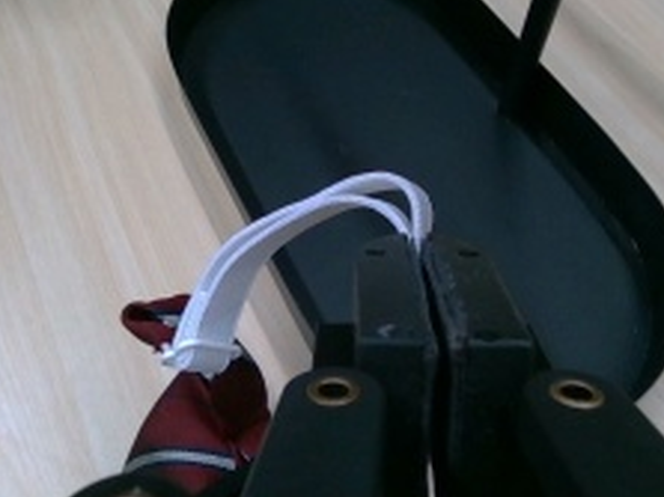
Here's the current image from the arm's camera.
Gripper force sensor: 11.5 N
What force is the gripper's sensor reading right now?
11.5 N

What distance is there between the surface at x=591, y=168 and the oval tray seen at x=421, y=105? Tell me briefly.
Approximately 3.4 in.

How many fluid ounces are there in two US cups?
There are 16 US fluid ounces in two US cups.

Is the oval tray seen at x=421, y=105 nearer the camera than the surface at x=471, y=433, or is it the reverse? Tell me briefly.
The surface at x=471, y=433 is in front.

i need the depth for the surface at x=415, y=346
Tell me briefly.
Somewhere near 3.0 in.

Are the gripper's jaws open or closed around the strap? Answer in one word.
Closed

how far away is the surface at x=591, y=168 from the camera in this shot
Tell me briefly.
Maybe 11.6 in.

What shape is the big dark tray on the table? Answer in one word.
Oval

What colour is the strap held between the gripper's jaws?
White

